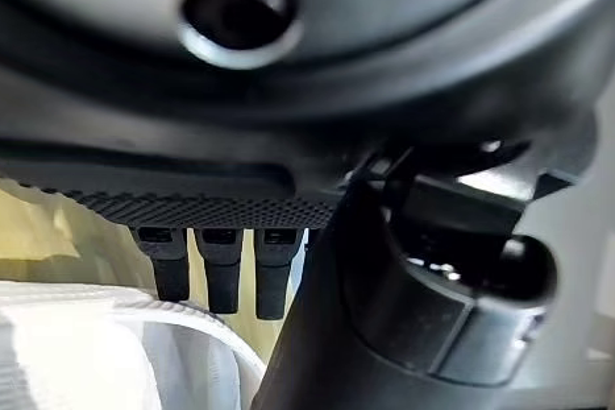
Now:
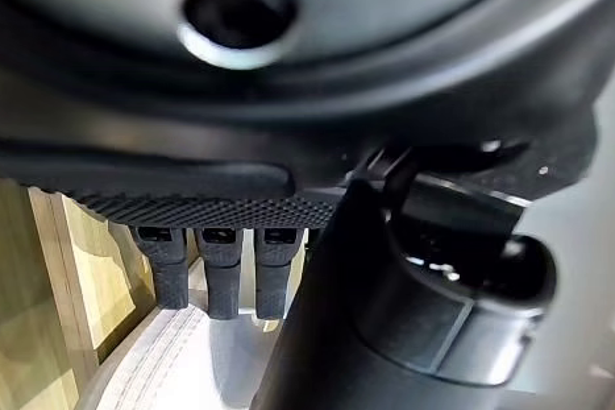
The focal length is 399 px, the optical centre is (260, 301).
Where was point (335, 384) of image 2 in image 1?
on the gripper
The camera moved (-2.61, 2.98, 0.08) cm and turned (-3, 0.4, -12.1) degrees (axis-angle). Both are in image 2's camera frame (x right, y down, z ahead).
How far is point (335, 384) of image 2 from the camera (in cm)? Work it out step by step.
Match in image 1: it moves with the camera, so can't triangulate
Depth ≈ 6.4 cm
